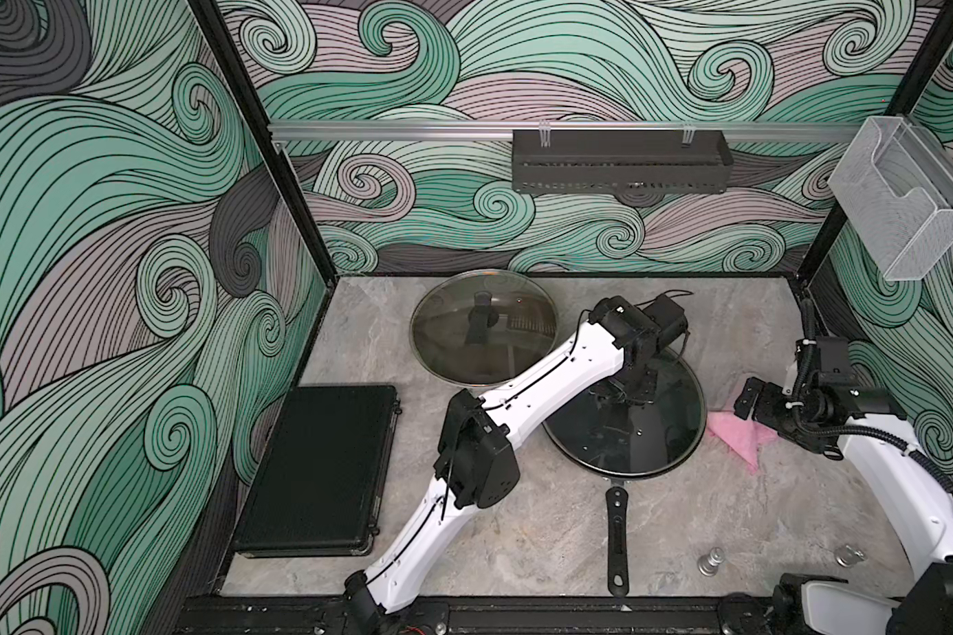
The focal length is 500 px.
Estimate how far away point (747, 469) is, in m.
0.918
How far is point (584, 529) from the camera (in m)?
0.850
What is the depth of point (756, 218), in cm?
116.2
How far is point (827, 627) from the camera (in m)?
0.600
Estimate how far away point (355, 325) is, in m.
1.138
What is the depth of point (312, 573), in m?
0.808
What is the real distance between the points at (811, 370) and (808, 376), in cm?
0.9
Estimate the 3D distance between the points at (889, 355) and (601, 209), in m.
0.654
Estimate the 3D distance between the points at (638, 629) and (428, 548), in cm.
37.2
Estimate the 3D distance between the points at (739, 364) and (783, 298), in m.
0.249
